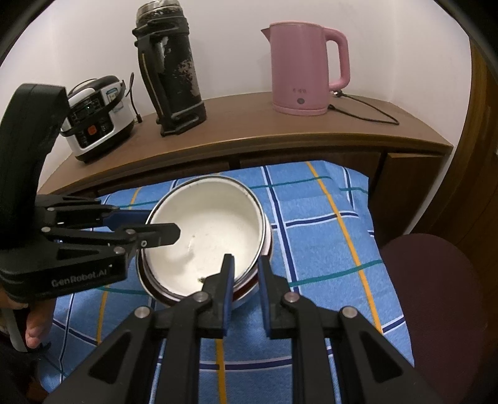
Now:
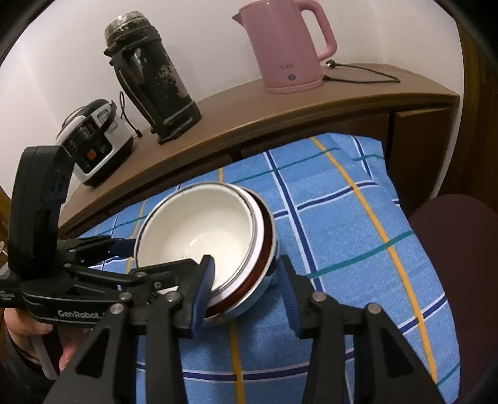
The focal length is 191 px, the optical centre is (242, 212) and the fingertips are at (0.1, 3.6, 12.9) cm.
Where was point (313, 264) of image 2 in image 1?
[295, 275]
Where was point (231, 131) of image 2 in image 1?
[235, 141]
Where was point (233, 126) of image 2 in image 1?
[238, 137]
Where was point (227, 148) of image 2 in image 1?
[227, 155]
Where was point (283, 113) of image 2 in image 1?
[286, 135]
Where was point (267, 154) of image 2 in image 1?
[264, 169]
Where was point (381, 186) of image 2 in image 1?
[361, 218]
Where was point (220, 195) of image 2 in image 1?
[233, 192]
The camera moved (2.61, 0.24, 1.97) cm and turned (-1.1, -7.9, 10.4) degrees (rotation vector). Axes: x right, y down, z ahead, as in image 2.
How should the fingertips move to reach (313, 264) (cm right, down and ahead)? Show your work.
In image 1: (295, 275)
Lens distortion: small
With the camera's turn undone = (295, 275) rotated by (1.1, 7.9, -10.4) degrees = (335, 261)
Disparity in x = 335 - 313 = 22 px
Pixels from centre = 335 - 242 = 93 px
Depth = (focal length × move right - pixels from centre × move ahead) / disparity = (191 × 2.61 - 93 × 1.97) / 22 = (498.51 - 183.21) / 22 = 315.3 / 22 = 14.3 cm
Right of the camera ≈ 5.8 cm
Down from the camera ≈ 4.2 cm
From the fingertips = (right, down, depth) - fingertips = (5.8, 4.2, 14.3) - (0.1, 3.6, 12.9) = (5.7, 0.6, 1.4) cm
Between the fingers? no
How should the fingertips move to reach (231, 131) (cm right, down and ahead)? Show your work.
In image 1: (235, 141)
Lens distortion: small
With the camera's turn undone = (235, 141) rotated by (1.1, 7.9, -10.4) degrees = (248, 137)
Disparity in x = 248 - 231 = 17 px
Pixels from centre = 248 - 242 = 6 px
Depth = (focal length × move right - pixels from centre × move ahead) / disparity = (191 × 2.61 - 6 × 1.97) / 17 = (498.51 - 11.82) / 17 = 486.69 / 17 = 28.6 cm
Right of the camera ≈ -1.8 cm
Down from the camera ≈ -12.8 cm
From the fingertips = (right, down, depth) - fingertips = (-1.8, -12.8, 28.6) - (0.1, 3.6, 12.9) = (-1.9, -16.4, 15.7) cm
Between the fingers? no
